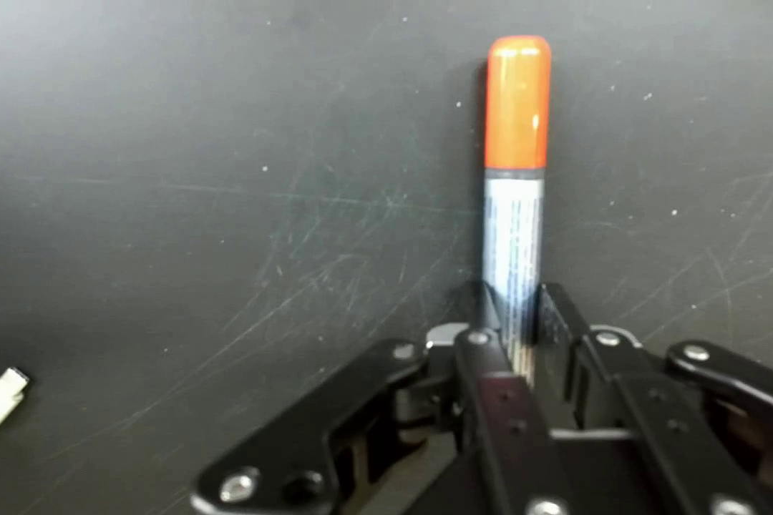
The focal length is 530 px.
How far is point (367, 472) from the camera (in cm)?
10.9
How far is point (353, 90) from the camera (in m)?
0.17
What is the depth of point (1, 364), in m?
0.18
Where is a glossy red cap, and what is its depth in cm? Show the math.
Position in the image: (518, 107)
Edges: (515, 168), (520, 36)
Apparent size = sqrt((520 - 515)^2 + (168 - 36)^2) = 132 px
True size: about 3.7 cm
Distance = focal length * true size / apparent size = 530 * 3.7 / 132 = 14.9 cm
